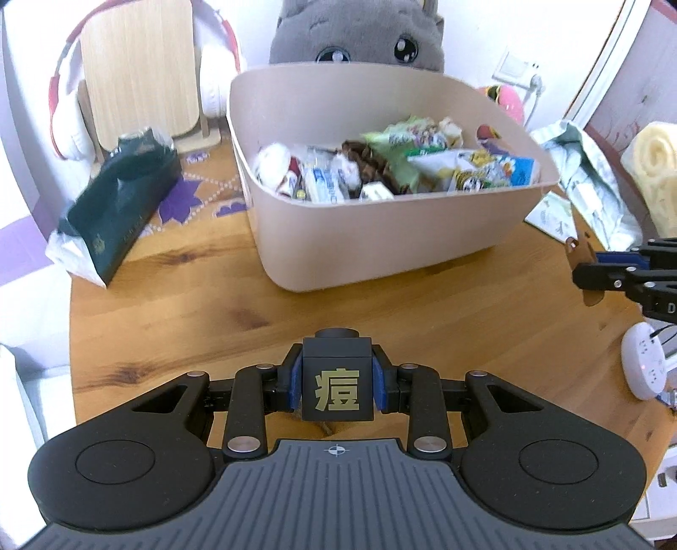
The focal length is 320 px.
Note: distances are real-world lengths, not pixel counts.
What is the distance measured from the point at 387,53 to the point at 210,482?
43.3 centimetres

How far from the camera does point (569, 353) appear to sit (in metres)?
0.281

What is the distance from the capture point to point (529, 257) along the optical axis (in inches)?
13.60

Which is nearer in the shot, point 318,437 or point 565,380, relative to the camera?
point 318,437

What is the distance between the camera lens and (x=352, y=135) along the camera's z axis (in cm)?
35.3

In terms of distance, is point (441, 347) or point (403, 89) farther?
point (403, 89)

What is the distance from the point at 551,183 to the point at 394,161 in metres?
0.155

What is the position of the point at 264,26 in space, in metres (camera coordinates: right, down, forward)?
(-0.092, -0.318, 0.298)

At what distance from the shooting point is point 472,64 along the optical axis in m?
0.448

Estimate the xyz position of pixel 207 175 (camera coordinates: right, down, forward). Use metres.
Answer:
(-0.148, -0.117, 0.324)

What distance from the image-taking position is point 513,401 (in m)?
0.077

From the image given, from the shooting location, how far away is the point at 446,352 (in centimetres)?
26.0

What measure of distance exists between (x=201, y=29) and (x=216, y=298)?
1.055ft

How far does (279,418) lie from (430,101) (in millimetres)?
383

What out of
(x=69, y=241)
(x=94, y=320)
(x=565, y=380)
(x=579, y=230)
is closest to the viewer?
(x=69, y=241)

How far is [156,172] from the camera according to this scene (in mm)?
266

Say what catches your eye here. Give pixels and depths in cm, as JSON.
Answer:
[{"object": "clip", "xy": [582, 254], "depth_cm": 19.7}, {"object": "bin", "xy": [381, 241], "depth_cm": 21.4}, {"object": "round wooden table", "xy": [169, 330], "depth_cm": 23.1}, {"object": "dark green bag", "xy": [114, 216], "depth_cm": 23.3}, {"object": "black cube", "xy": [337, 387], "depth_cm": 12.6}]

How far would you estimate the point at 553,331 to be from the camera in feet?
0.961
